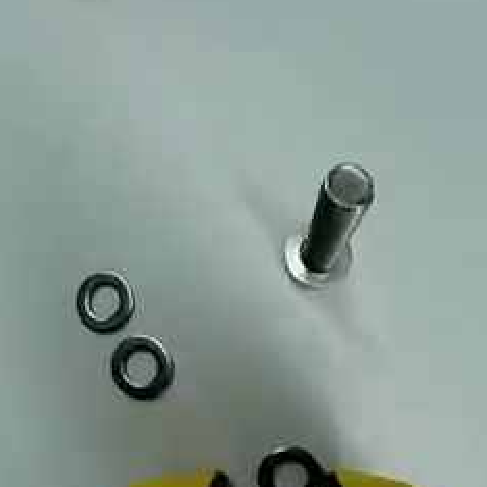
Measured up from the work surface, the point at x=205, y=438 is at 0 millimeters.
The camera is 130 millimeters above the work surface.
